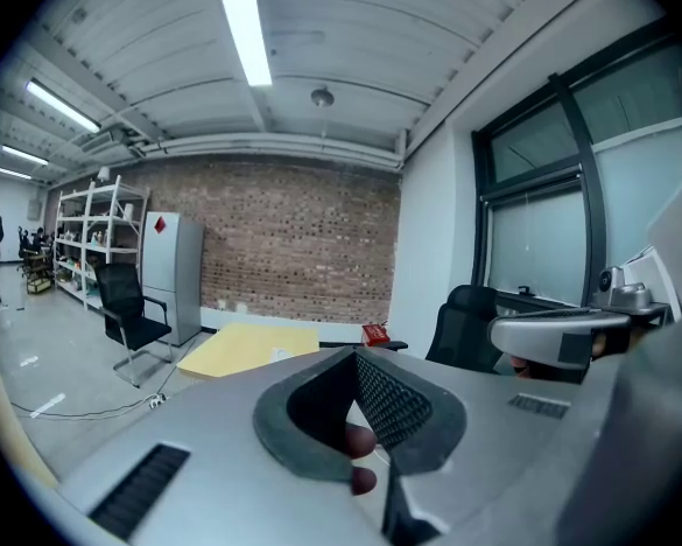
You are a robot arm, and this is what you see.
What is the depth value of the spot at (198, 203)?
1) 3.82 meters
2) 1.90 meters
2) 1.90 meters
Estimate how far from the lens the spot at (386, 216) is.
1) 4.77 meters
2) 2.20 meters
2) 2.20 meters
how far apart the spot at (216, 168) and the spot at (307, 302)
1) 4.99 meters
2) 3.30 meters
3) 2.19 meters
3) 2.19 meters
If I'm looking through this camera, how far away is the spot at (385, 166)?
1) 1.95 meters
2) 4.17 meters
1) 1.95 meters
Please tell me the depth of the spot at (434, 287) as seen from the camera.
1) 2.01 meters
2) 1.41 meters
2) 1.41 meters
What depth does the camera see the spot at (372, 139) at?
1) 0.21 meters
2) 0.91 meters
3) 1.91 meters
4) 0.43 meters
3) 1.91 meters
